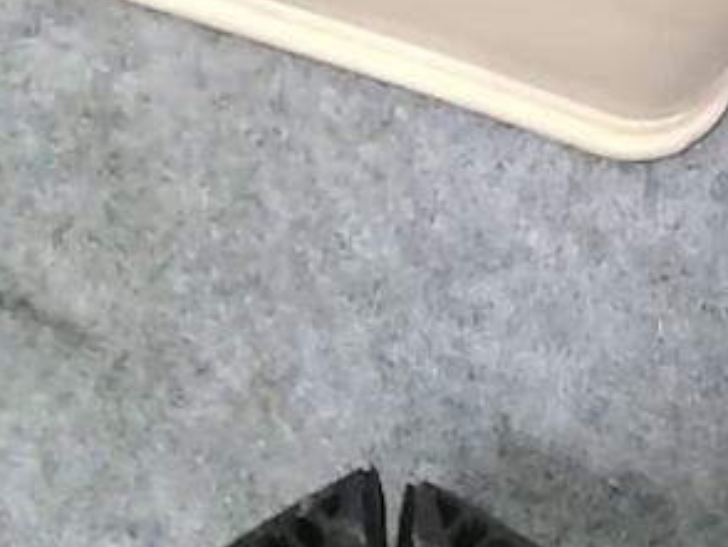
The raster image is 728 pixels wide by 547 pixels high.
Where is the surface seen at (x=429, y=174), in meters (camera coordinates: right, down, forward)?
(0.010, -0.015, 0.169)

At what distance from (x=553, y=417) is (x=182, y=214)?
6.1cm

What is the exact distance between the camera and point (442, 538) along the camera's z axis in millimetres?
118

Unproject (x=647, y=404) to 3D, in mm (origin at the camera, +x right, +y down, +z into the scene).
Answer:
(41, 19, 160)

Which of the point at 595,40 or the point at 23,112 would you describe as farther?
the point at 23,112

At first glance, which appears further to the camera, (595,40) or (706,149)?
(706,149)

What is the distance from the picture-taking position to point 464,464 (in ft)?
0.512

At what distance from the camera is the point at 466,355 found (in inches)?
6.34

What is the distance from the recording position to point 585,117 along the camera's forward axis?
169 mm

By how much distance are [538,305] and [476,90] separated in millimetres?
34

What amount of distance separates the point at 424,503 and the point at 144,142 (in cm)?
7.2

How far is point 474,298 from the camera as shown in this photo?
6.44 inches

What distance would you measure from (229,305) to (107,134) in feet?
0.102

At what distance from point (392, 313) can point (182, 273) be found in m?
0.030

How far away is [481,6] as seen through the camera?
149 mm

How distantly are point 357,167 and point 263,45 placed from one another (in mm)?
24

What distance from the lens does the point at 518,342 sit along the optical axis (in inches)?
6.38

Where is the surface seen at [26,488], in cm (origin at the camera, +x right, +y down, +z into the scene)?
(-4.4, 2.9, 15.2)

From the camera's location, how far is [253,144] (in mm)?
169

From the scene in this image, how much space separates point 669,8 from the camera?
13.6 cm

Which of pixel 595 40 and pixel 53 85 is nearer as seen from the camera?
pixel 595 40
